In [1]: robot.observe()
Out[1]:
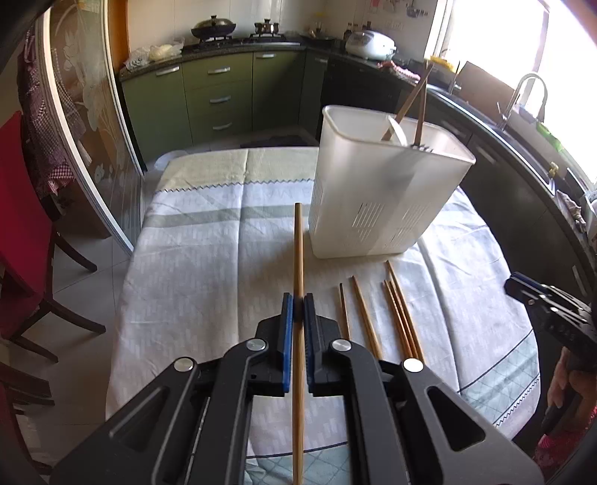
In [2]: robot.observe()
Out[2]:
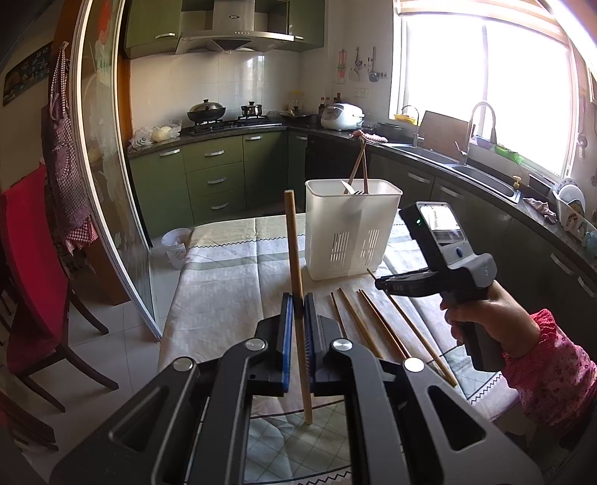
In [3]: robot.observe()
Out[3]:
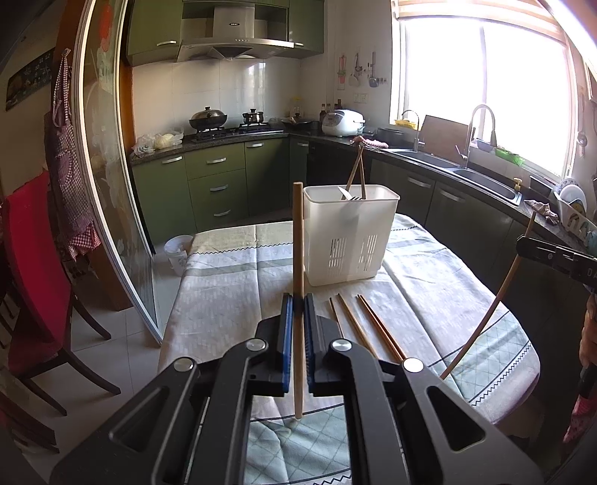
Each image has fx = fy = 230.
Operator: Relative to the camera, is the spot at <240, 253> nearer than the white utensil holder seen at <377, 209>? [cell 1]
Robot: no
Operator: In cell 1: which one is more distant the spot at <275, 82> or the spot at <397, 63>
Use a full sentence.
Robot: Of the two, the spot at <275, 82> and the spot at <397, 63>, the farther is the spot at <275, 82>.
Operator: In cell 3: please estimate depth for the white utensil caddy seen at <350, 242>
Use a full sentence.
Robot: The camera sees the white utensil caddy seen at <350, 242> at a depth of 35.1 centimeters.
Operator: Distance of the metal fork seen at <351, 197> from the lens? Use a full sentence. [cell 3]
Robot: The depth at the metal fork seen at <351, 197> is 33.1 centimeters.
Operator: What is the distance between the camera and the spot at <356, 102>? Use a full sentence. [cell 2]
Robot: From where the picture was taken, the spot at <356, 102> is about 168.7 centimeters away.
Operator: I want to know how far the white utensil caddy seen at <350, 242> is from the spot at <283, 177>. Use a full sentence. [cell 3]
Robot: The vector from the white utensil caddy seen at <350, 242> to the spot at <283, 177> has a length of 173.4 centimeters.
